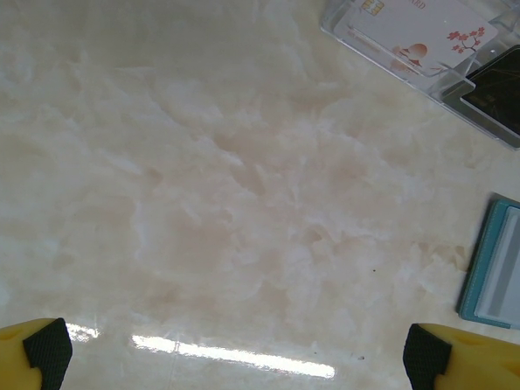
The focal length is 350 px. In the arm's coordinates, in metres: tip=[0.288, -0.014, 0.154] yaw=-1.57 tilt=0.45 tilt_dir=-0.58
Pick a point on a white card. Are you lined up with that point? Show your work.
White card: pixel (423, 31)
Going straight down, the gripper lands at: (183, 246)
Error right in the image ≈ 0.149 m
Error up in the image ≈ 0.140 m
Image right, in the arm's axes = (cos(yaw), sin(yaw)) = (cos(-1.57), sin(-1.57)) = (0.001, -1.000)
Image up, in the arm's axes = (-sin(yaw), cos(yaw)) = (1.000, 0.001)
Move = error right · image right + error up · image up = 0.149 · (0.001, -1.000) + 0.140 · (1.000, 0.001) = (0.140, -0.149) m
New position = tip + move = (0.288, -0.014) + (0.140, -0.149) = (0.428, -0.163) m
Length of the move = √(0.140² + (-0.149)²) = 0.204 m
Lined up (within 0.02 m)? 0.204 ≥ 0.02, so no
